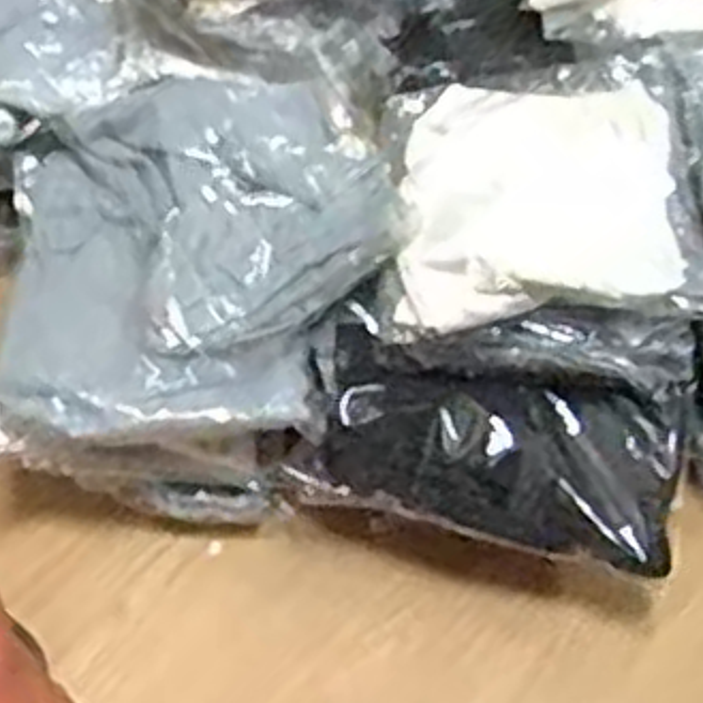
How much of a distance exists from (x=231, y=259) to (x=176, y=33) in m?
0.216

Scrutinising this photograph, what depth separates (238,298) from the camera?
0.915 metres

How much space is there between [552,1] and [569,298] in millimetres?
292

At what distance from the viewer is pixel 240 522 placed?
95.6 cm

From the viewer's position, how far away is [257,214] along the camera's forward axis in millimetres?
947

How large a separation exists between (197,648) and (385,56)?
0.473 m

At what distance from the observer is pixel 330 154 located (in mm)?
966

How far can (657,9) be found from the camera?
0.984 meters

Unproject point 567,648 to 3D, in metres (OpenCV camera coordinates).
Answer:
(0.156, 0.214, 0.940)

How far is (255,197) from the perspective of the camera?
0.956 meters

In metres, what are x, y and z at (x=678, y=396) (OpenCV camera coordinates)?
(0.227, 0.031, 0.890)

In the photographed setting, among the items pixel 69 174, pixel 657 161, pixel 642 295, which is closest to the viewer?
pixel 642 295

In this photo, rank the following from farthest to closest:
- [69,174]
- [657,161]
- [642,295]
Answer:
[69,174]
[657,161]
[642,295]

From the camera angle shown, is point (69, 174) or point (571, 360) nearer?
point (571, 360)

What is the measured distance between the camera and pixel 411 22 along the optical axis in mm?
1077

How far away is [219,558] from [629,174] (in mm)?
408

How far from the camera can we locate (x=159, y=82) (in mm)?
1021

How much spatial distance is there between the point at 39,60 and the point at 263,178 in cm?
21.3

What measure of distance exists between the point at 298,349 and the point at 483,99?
0.805 feet

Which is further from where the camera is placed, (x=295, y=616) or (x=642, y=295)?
(x=295, y=616)

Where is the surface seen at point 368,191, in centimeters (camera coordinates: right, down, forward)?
(1.3, -11.7, 93.9)

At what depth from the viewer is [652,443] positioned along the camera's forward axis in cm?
90.3

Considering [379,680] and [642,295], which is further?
[379,680]
